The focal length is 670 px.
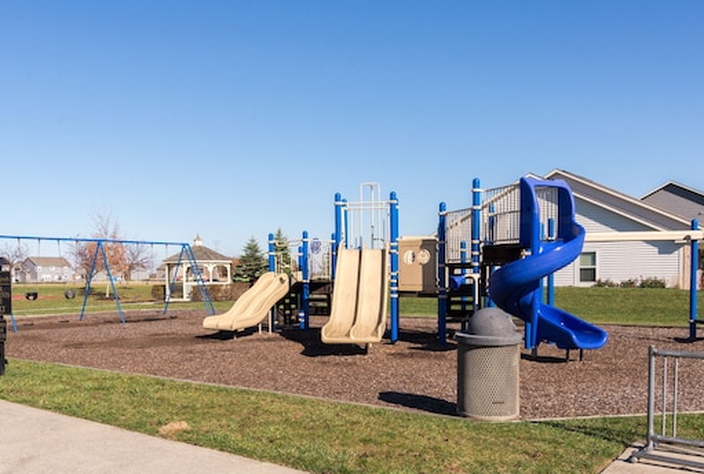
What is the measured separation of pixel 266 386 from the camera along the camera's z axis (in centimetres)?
934

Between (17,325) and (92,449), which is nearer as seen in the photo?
(92,449)

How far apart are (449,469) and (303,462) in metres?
1.18

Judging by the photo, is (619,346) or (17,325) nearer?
(619,346)

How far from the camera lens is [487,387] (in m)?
6.83

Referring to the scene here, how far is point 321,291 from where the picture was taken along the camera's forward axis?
16.6 metres

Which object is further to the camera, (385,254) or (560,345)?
(385,254)

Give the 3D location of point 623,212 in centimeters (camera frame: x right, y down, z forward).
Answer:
(1292, -114, 3198)

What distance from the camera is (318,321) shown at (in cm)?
2131

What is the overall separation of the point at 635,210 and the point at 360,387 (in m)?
26.9

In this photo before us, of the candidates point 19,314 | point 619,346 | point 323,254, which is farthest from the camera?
point 19,314

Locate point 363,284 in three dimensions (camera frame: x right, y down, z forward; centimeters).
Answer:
(23, 98, 1379)

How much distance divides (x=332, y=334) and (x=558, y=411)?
18.5ft

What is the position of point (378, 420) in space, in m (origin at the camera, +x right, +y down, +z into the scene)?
(0.27, 1.89, 6.85)

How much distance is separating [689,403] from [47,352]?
39.3 ft

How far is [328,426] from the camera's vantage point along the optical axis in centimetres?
663

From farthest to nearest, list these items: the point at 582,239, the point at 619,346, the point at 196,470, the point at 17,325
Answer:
the point at 17,325
the point at 619,346
the point at 582,239
the point at 196,470

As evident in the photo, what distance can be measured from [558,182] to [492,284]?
265 centimetres

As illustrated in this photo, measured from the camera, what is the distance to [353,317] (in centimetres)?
1335

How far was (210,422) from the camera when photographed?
6899 millimetres

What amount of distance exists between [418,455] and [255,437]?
1.61 meters

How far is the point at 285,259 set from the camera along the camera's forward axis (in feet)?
83.6

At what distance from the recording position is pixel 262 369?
10934 mm
